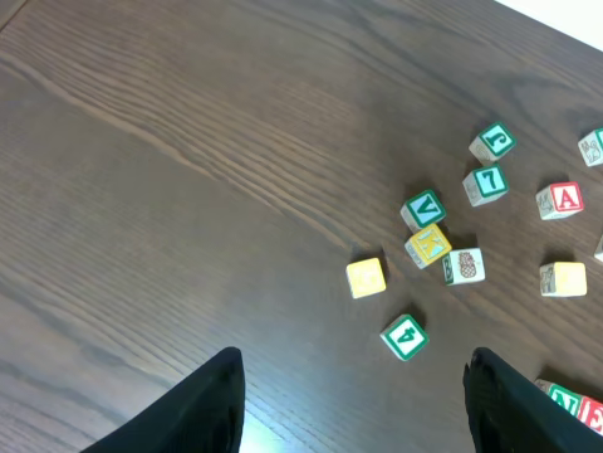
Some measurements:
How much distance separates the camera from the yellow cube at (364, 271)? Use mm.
It's roughly 373mm from the lens.
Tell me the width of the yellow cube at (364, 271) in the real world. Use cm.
I'd estimate 3.1cm.
